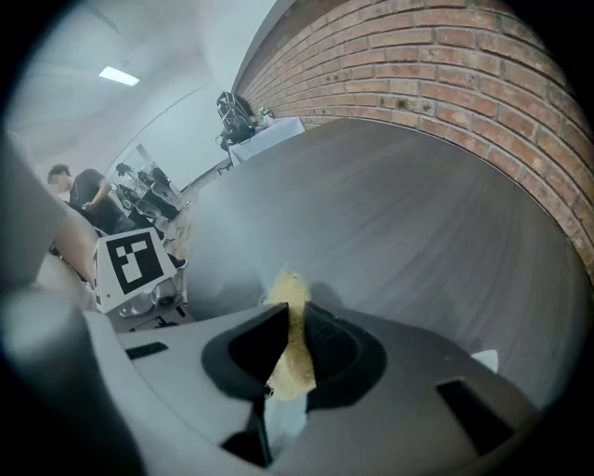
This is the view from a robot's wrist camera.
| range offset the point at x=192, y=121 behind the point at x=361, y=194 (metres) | 2.055 |
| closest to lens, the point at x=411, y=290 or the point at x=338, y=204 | point at x=411, y=290 |
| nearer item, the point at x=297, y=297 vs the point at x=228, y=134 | point at x=297, y=297 |
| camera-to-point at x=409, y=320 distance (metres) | 0.109 |
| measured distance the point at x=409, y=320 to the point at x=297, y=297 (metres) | 0.124 |
